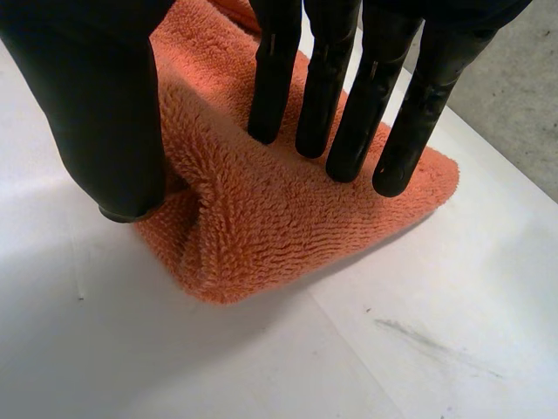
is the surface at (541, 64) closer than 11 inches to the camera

No

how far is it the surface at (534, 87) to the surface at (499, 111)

2.1 inches

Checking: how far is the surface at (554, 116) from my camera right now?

19.5 inches

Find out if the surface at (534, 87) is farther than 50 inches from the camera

No

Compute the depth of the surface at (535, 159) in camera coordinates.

20.5 inches

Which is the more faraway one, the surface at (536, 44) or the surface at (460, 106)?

The surface at (460, 106)

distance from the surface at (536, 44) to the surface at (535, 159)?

6.5 inches

